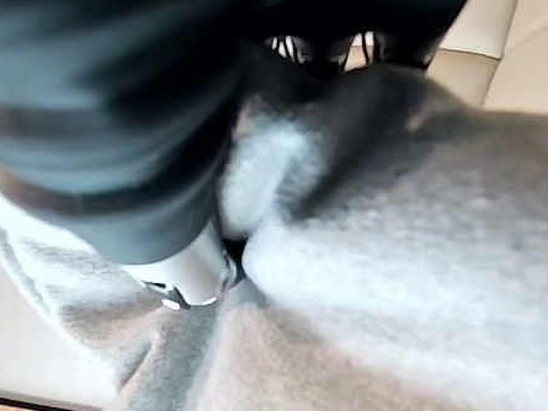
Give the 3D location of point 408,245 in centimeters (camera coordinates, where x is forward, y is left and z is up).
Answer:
(8.9, -2.9, -0.9)

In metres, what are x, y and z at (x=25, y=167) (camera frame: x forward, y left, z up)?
(0.059, 0.040, 0.006)

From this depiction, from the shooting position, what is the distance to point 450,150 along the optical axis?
0.299 ft

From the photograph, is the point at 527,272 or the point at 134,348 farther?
the point at 134,348

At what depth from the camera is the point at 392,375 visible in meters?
0.093

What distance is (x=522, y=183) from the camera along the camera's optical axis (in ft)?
0.278

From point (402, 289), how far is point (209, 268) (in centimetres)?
4.6

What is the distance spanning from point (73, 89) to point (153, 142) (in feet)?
0.045

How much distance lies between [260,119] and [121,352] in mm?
76

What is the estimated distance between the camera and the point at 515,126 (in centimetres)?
9.0

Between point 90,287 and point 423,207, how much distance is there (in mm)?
86

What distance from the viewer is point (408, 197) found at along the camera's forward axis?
0.091 meters

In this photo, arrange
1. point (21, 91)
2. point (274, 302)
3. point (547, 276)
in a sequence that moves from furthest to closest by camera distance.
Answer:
point (274, 302) > point (547, 276) > point (21, 91)

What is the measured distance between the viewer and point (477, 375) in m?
0.085

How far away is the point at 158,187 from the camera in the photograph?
68 millimetres

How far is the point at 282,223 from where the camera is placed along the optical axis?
0.317ft

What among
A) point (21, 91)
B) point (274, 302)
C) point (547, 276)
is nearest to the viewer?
point (21, 91)

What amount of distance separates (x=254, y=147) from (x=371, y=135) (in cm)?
2.8

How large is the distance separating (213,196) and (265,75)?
2.8 centimetres

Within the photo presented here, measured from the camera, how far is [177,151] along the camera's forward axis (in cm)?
6.5

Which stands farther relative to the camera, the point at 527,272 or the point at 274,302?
the point at 274,302

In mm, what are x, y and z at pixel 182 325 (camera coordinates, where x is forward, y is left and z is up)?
(110, 27, -35)
